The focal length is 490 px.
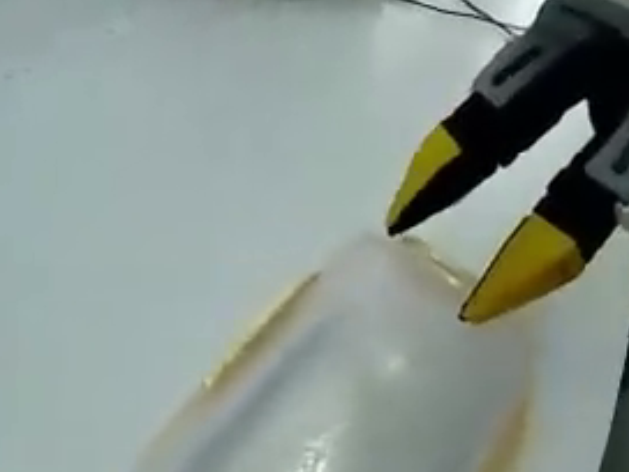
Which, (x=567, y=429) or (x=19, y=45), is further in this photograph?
(x=19, y=45)

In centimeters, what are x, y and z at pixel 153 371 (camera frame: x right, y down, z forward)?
(-8.5, 6.9, 23.9)

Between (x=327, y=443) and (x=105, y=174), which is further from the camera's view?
(x=105, y=174)

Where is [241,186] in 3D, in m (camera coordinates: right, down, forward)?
(-0.052, -0.036, 0.347)

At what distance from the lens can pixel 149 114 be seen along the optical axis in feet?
1.293

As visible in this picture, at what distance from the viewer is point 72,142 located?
356mm

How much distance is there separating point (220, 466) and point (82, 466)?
6.9 cm

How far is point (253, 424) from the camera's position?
0.222 metres

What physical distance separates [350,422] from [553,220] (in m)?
0.142

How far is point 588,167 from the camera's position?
0.488 feet

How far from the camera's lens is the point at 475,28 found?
701 millimetres

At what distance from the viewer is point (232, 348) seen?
0.256m

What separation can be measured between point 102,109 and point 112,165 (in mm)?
82

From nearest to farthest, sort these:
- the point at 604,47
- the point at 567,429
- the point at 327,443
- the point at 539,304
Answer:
the point at 604,47 < the point at 327,443 < the point at 567,429 < the point at 539,304

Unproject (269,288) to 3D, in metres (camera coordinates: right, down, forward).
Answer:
(-0.027, 0.031, 0.289)

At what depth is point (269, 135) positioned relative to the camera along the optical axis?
396 millimetres

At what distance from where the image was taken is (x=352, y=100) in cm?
46.0

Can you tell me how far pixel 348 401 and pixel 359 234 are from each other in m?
0.126

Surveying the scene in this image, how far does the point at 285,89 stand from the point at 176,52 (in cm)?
13.5

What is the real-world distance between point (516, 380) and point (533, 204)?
0.186 m

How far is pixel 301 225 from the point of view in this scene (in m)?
0.329

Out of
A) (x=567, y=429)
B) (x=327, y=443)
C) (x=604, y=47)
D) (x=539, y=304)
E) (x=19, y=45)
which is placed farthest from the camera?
(x=19, y=45)

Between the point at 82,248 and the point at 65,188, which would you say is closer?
the point at 82,248
